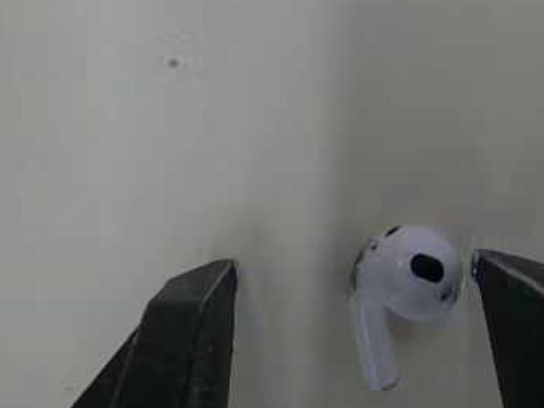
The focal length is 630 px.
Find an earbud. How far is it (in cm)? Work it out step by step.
Location: (400, 286)
Endpoints: (350, 307), (454, 307)
Size in pixels = 454 - 350 = 104 px
Actual size ≈ 1.7 cm
Depth = focal length · actual size / size in pixels = 630 · 1.7 / 104 = 10.3 cm
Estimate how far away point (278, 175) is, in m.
0.100
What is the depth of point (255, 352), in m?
0.106
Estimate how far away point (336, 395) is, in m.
0.107
